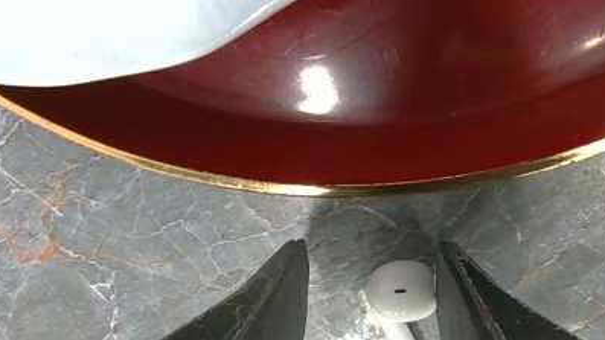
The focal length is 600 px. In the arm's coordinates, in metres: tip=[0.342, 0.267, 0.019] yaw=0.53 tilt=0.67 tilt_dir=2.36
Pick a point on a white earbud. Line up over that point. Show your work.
White earbud: at (401, 293)
Spot straight below the gripper: (377, 246)
Gap right in the image ≈ 0.007 m
Gap up in the image ≈ -0.010 m
Image right, in the arm's axes = (cos(yaw), sin(yaw)) = (cos(0.53), sin(0.53)) = (0.863, 0.506)
Image up, in the arm's axes = (-sin(yaw), cos(yaw)) = (-0.506, 0.863)
Move = gap right × image right + gap up × image up = 0.007 × (0.863, 0.506) + (-0.010) × (-0.506, 0.863) = (0.011, -0.005) m
Target = tip + move = (0.342, 0.267) + (0.011, -0.005) = (0.353, 0.262) m
Length of the move = √(0.011² + (-0.005)²) = 0.012 m
Lined up already (within 0.02 m)? 0.012 < 0.02, so yes
